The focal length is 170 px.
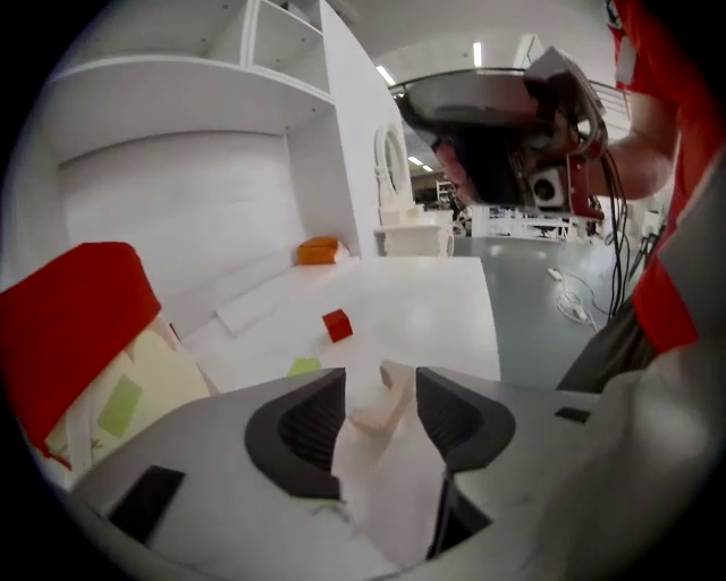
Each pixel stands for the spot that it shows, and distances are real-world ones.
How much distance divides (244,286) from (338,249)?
29.7cm

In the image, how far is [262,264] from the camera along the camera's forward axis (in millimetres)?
470

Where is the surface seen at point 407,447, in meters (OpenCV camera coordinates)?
(0.030, 0.123, 0.105)

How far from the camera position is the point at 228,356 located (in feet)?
0.675

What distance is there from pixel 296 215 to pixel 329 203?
0.139m

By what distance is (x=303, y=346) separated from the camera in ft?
0.718

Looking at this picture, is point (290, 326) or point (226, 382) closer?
point (226, 382)

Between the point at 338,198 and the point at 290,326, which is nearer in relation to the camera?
the point at 290,326

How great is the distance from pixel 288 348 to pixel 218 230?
0.388 metres

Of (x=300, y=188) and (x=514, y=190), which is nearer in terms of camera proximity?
(x=514, y=190)

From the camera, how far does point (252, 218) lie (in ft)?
1.383

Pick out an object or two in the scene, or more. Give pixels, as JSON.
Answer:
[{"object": "beige block", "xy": [396, 401]}]

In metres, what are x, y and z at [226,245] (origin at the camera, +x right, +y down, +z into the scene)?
(-0.378, -0.120, 0.371)

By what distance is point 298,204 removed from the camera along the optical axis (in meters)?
0.529

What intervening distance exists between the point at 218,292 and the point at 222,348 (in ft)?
0.746

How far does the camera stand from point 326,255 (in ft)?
1.655

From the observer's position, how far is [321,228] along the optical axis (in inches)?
21.57

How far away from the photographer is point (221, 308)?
1.171 ft
